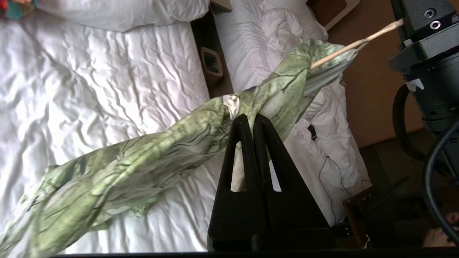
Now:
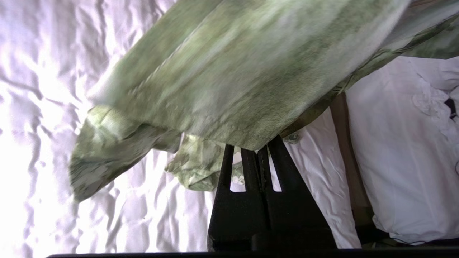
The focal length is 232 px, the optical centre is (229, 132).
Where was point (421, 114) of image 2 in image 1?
[293, 138]
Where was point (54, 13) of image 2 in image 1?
out of view
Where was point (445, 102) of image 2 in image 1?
[308, 128]
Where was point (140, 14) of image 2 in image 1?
[21, 58]
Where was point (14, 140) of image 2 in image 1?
out of view
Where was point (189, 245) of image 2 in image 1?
out of view
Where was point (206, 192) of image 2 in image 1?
[100, 232]
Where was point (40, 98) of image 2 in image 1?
out of view
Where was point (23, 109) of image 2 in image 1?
out of view
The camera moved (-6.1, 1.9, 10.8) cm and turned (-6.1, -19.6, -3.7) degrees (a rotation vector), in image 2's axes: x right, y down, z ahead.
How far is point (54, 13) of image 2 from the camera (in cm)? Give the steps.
Match in image 1: out of view, so can't triangulate
Estimated depth ~ 51.5 cm
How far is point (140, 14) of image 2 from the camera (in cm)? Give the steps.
Match in image 1: (21, 58)
Lens distortion: small
Corrected for the turn = (21, 58) rotated by (6.1, 19.6, 3.7) degrees = (134, 38)
Disparity in y = 38 - 14 = 24 px
Pixels from centre = 38 - 132 = -94 px
Depth = (focal length * move down - pixels from centre * move ahead) / disparity = (232 * 1.9 - (-94) * 10.8) / 24 = (440.8 - (-1015.2)) / 24 = 1456 / 24 = 60.7 cm
